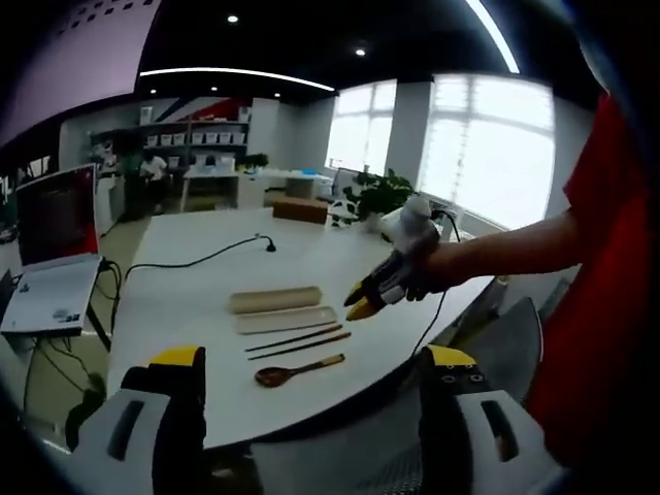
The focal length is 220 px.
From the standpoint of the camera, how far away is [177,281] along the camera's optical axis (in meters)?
0.53

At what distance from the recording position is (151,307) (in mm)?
407

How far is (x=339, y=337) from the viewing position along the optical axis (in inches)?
18.10

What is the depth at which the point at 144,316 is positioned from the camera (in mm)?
375

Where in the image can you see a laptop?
[52, 258]

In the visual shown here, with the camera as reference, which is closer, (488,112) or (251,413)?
(251,413)

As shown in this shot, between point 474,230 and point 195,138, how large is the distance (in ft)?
19.89

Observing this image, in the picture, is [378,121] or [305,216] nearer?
[305,216]

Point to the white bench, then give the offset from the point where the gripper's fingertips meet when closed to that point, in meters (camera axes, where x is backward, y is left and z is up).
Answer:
[196, 294], offset (-0.375, 0.334, -0.065)

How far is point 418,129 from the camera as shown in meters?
2.76

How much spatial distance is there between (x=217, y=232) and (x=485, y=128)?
3.10m

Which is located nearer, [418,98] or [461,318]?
[461,318]

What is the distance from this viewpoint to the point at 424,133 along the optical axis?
8.837 ft

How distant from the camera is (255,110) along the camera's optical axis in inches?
192.83

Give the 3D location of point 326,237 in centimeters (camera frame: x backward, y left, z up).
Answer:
(-101.2, -1.1, 5.9)

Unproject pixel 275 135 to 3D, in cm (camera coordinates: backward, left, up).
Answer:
(-547.4, 135.9, 324.4)

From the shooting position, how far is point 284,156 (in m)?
5.86

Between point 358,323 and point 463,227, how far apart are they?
7.663ft

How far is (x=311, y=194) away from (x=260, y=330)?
3.30 meters
